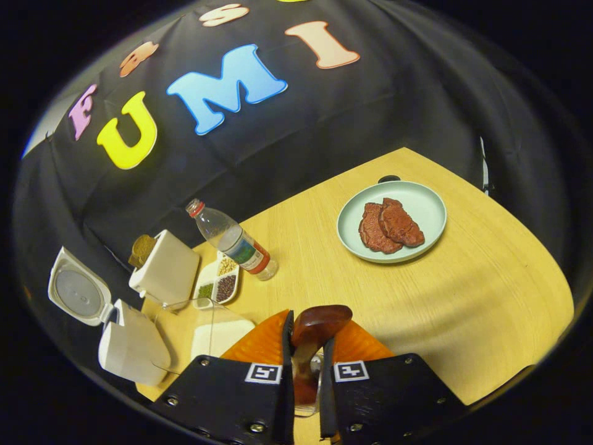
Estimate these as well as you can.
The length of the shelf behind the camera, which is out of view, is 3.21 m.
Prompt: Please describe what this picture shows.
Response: A gripper with black and orange fingers holds a brown object above a wooden table bearing a plate of meat, a plastic bottle, small portions of seasonings and white containers, with colourful letters on a black cloth behind.

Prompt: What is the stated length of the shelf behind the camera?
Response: 3.21 m

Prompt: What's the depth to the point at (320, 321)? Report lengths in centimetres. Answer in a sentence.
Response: In this image, the depth of the point at (320, 321) is roughly 8.6 cm.

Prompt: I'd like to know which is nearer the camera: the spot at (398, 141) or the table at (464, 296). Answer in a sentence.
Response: Looking at the spot at (398, 141) and the table at (464, 296), the camera sits closer to the table at (464, 296).

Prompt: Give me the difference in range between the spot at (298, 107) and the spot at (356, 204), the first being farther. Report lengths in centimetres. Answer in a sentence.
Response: The range offset of the spot at (298, 107) beyond the spot at (356, 204) is 14.4 cm.

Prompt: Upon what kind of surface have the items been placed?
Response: A light wooden table

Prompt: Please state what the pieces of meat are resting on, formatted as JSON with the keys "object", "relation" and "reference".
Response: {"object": "pieces of meat", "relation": "on", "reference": "plate"}

